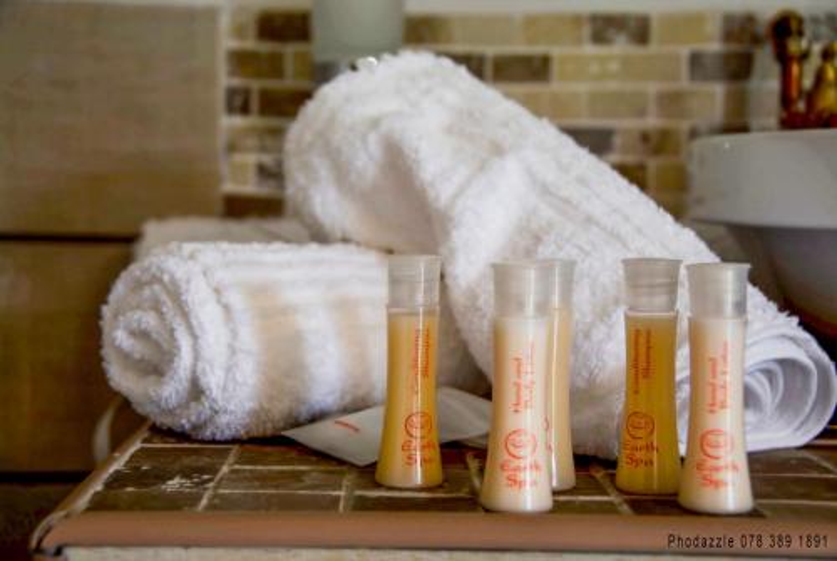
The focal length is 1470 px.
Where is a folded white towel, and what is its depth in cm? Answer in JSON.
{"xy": [256, 337], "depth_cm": 66.1}
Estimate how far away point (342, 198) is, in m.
0.767
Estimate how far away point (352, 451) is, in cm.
63.0
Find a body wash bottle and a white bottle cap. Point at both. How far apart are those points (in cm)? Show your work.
Body wash bottle: pixel (519, 389), depth ~ 55.8 cm
White bottle cap: pixel (717, 290), depth ~ 55.6 cm
Difference across the image ~ 8.3 cm
Depth difference = 55.8 - 55.6 = 0.2 cm
Straight-line distance = sqrt(difference across the image**2 + depth difference**2) = sqrt(8.3**2 + 0.2**2) = 8.3 cm
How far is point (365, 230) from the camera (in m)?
0.767
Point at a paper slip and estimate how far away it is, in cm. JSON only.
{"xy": [370, 426], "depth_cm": 65.4}
